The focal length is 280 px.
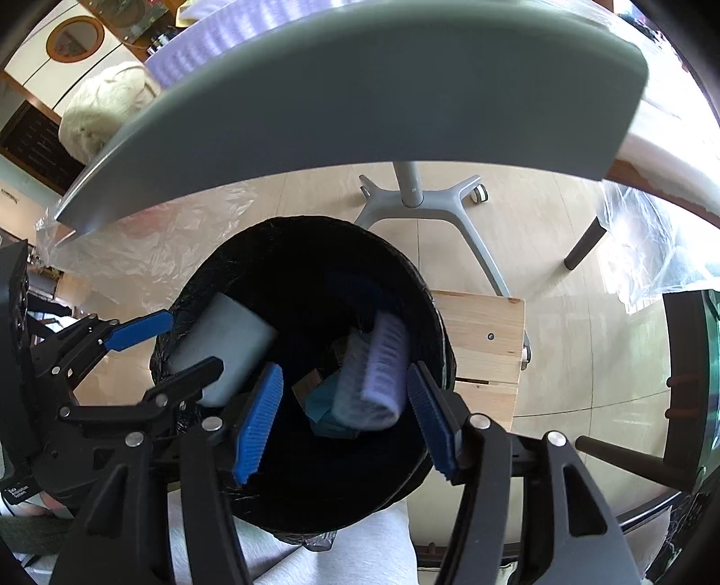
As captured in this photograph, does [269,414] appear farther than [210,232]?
No

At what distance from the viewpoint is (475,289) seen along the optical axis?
28.98 inches

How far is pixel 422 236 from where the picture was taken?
0.833 meters

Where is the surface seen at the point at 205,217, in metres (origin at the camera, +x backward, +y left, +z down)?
(-0.471, 0.274, -0.171)

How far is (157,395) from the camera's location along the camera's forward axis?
95 millimetres

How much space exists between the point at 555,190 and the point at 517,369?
0.841m

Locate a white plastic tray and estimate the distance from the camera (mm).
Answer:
(229,347), 212 mm

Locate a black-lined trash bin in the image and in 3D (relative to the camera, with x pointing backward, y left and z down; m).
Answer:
(292, 229), at (-0.192, 0.039, -0.054)

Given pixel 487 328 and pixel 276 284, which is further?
pixel 487 328

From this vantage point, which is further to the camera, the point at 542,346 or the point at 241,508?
the point at 542,346

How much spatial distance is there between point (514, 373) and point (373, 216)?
591 mm

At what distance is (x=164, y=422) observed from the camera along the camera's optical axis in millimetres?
87

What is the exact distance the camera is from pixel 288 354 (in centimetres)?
25.5

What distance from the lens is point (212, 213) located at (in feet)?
1.589

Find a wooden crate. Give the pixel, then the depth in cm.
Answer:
(482, 342), 31.3 cm

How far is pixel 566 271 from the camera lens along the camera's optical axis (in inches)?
25.76

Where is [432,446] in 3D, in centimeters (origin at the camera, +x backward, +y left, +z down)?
(-7.6, -2.7, 4.4)

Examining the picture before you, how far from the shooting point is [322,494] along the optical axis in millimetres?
145

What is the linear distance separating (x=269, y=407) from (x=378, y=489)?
8.6 cm

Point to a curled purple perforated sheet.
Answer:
(382, 369)

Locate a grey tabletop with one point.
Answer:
(360, 91)
